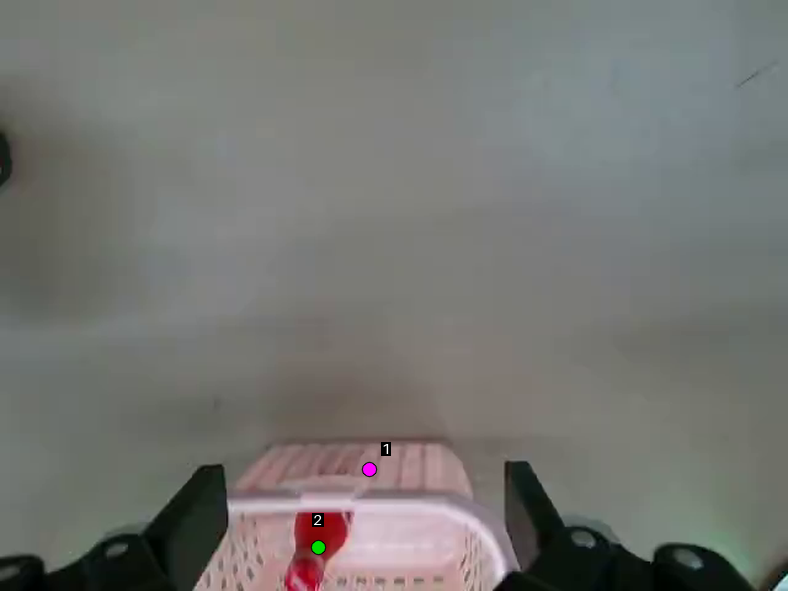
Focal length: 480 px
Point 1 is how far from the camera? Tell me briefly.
About 458 mm.
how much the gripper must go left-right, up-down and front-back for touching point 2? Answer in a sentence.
60 mm left, 195 mm down and 241 mm forward to get there.
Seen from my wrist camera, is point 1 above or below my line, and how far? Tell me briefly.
Target offset 145 mm down.
